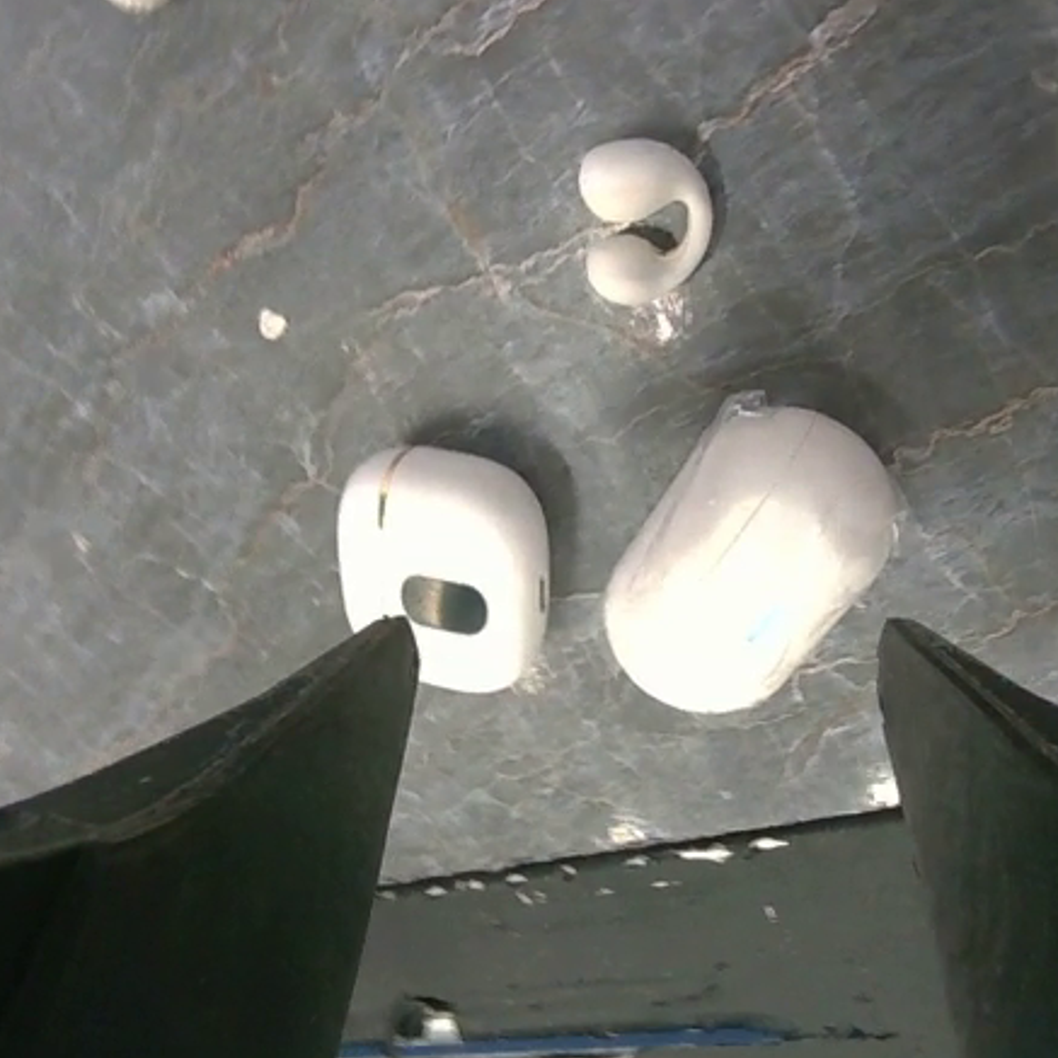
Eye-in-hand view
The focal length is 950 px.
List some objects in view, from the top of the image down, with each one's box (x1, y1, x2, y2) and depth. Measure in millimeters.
- white clip-on earbud: [579, 138, 714, 305]; 157 mm
- white computer mouse: [603, 397, 898, 714]; 160 mm
- white computer mouse: [337, 445, 550, 692]; 186 mm

